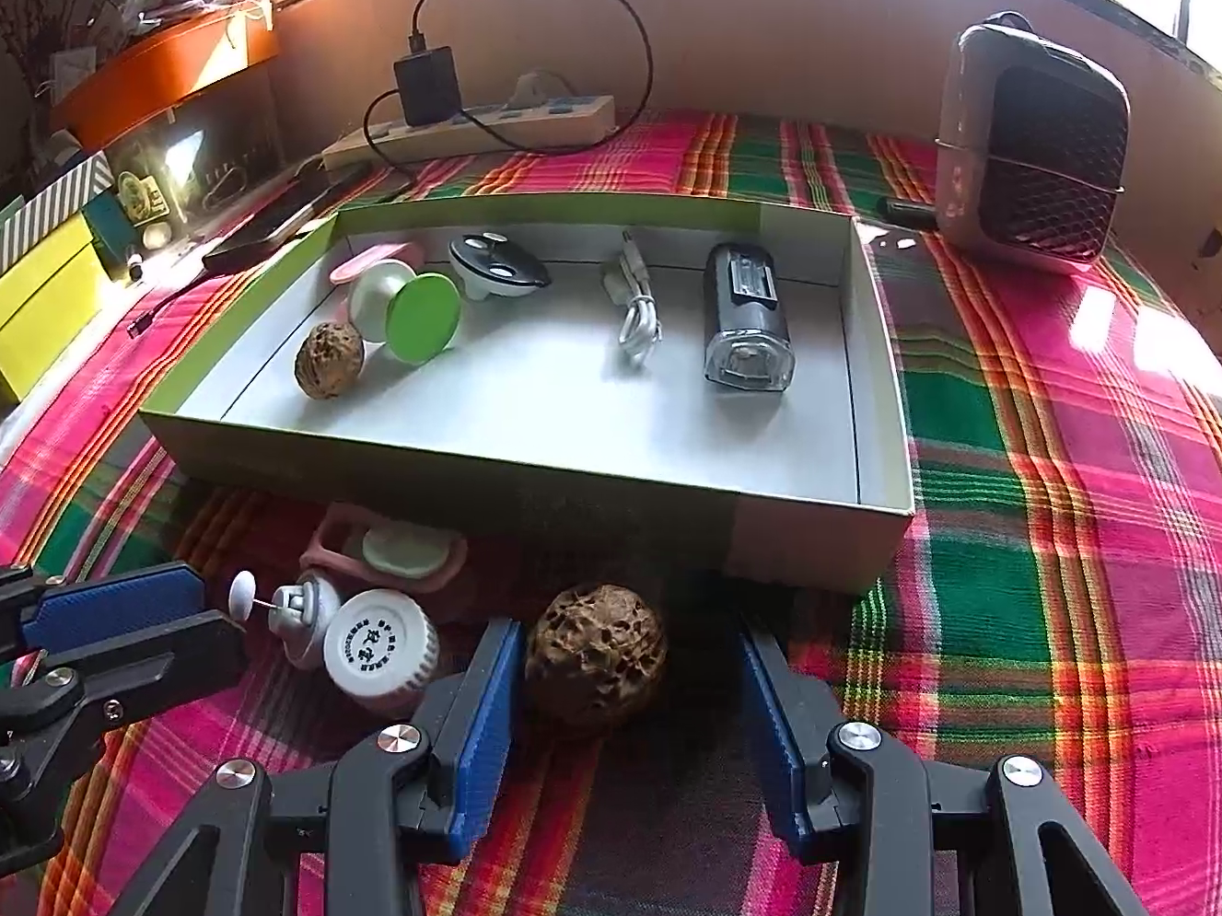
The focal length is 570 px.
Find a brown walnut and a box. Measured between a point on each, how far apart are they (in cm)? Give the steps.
Brown walnut: at (595, 657), depth ~ 10.3 cm
Box: at (535, 496), depth ~ 12.6 cm
Offset across the image ~ 3.3 cm
Depth offset = 12.6 - 10.3 = 2.3 cm
Straight-line distance = sqrt(offset across the image**2 + depth offset**2) = sqrt(3.3**2 + 2.3**2) = 4.0 cm
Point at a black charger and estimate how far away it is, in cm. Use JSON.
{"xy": [427, 86], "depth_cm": 36.1}
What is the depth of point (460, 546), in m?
0.12
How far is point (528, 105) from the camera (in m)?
0.38
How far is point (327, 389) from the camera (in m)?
0.18
